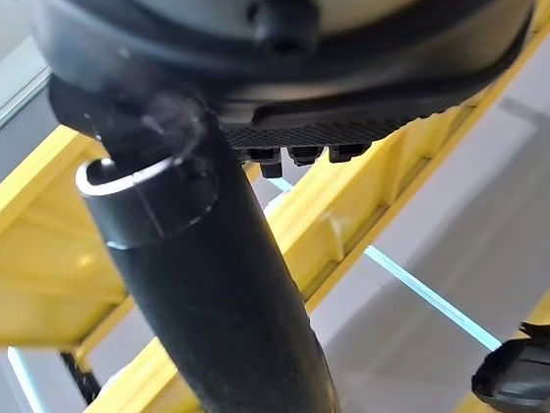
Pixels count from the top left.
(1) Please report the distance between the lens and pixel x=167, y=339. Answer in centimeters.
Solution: Approximately 6.4 cm.
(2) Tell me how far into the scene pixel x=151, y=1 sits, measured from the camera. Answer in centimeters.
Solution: Approximately 4.3 cm.
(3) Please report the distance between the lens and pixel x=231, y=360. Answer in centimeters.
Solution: Approximately 6.6 cm.
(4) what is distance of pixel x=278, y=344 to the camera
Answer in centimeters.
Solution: Approximately 6.9 cm.
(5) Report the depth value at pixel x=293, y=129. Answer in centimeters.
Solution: Approximately 6.7 cm.
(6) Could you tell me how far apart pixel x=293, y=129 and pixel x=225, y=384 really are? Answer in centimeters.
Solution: Approximately 6.2 cm.
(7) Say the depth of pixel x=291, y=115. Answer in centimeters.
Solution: Approximately 6.0 cm.
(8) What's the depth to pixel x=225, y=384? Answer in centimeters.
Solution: Approximately 6.9 cm.
